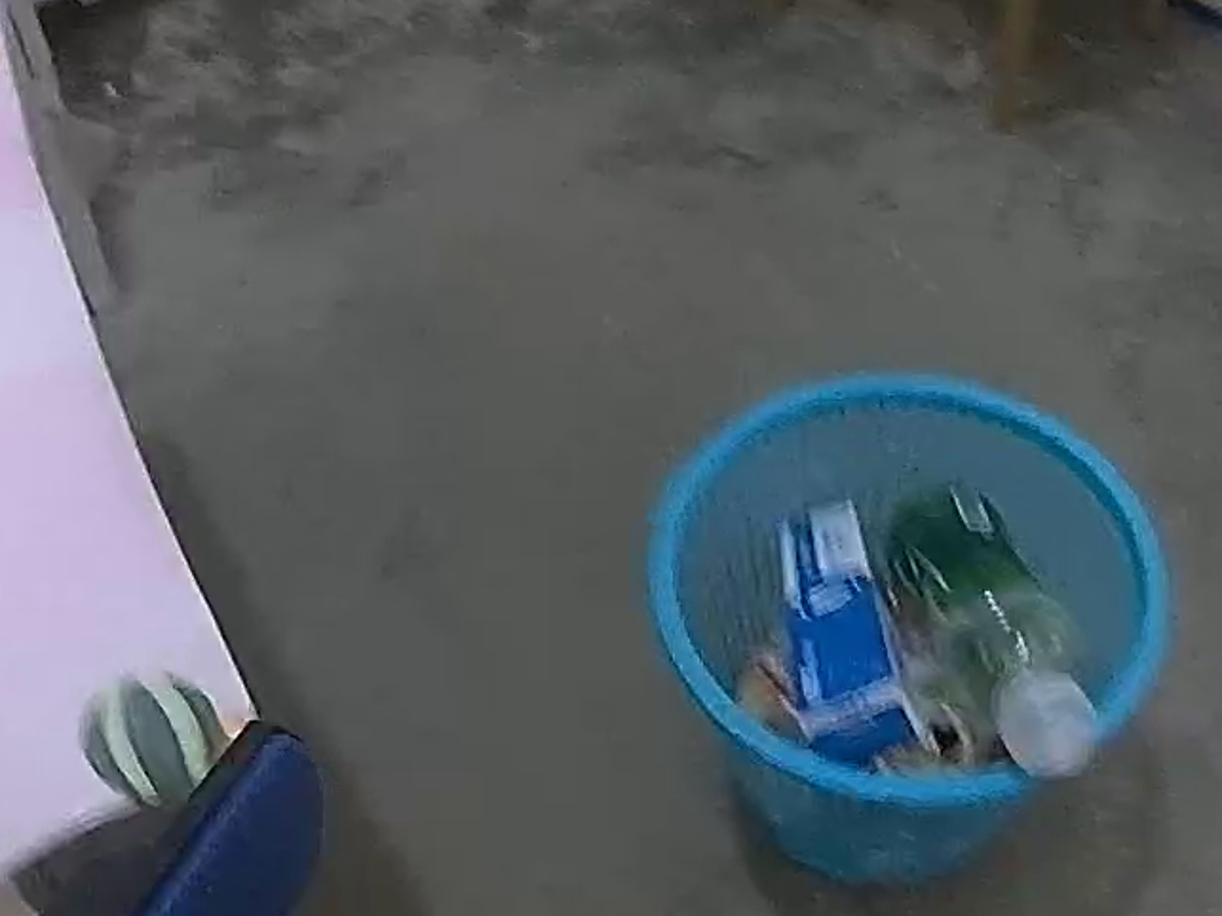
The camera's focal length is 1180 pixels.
### Suppose the blue bin at (875, 443) and a cup placed at the exact middle of the image trade positions. Which way does the cup travel, left or right?
Right.

### If this photo were flipped top to bottom, which half would the green plastic bottle at (1002, 631) appear in, right or left?
Right.

